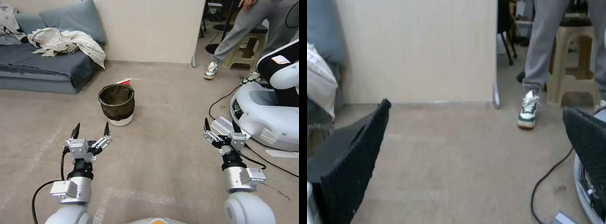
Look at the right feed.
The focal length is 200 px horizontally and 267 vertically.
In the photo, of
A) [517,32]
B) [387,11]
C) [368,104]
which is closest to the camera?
[387,11]

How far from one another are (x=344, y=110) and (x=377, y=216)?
1.036m

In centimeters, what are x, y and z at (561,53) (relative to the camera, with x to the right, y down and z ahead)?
(70.5, -29.4, 134.9)

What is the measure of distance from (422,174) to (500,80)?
134.2 cm

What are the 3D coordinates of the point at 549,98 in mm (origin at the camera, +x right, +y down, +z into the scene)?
(679, -74, 1466)

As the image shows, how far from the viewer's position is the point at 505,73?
2.200 m

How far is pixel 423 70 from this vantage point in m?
1.541

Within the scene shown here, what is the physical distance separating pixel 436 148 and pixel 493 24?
0.801 m

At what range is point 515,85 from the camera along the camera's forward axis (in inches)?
73.25

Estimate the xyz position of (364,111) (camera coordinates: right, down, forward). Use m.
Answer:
(-0.680, -0.004, 1.526)

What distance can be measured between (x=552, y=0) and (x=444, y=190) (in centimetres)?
94.1

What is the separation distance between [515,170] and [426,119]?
26.44 inches

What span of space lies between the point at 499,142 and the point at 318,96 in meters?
1.098

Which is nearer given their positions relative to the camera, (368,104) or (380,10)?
(380,10)

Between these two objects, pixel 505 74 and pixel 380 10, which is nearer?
pixel 380 10

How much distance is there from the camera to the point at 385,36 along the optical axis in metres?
1.488

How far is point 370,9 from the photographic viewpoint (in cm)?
144.5

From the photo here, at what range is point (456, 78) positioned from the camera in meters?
1.548

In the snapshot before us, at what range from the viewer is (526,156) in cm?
96.7

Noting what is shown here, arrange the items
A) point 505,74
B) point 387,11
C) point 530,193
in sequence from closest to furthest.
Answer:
point 530,193
point 387,11
point 505,74

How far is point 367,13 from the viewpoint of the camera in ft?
4.766

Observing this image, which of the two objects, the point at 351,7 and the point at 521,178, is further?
the point at 351,7

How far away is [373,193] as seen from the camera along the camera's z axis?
833mm
